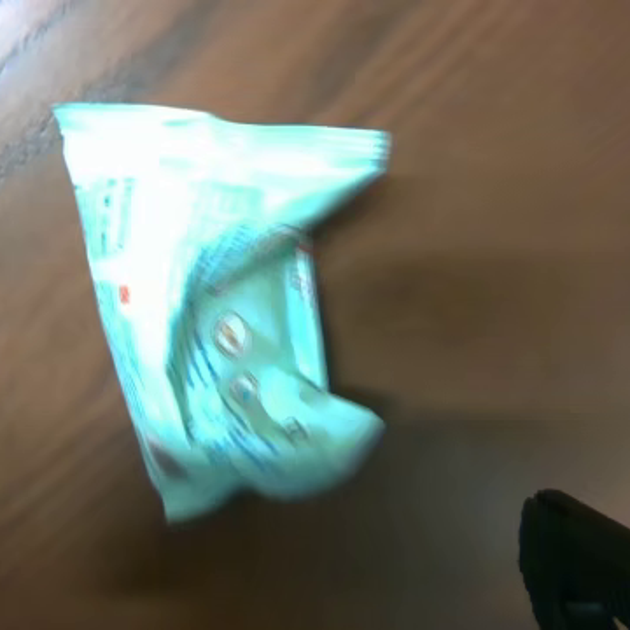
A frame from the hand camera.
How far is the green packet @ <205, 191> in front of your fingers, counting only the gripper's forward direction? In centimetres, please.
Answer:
6 centimetres
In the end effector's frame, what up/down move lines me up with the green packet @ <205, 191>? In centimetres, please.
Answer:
4 centimetres up
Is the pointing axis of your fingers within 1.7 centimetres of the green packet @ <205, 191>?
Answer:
no
